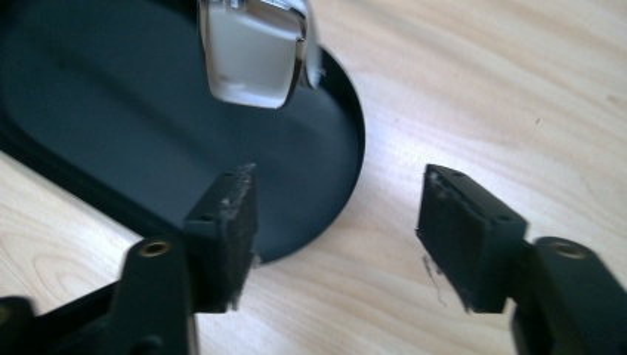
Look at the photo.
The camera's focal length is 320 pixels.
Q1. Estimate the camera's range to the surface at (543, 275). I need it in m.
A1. 0.061 m

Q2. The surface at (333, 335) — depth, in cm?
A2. 19.4 cm

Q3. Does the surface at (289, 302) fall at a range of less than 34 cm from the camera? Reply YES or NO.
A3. YES

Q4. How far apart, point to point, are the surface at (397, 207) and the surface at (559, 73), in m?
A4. 0.152 m

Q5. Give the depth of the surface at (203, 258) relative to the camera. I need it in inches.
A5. 2.8 in

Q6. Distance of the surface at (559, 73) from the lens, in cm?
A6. 22.5 cm

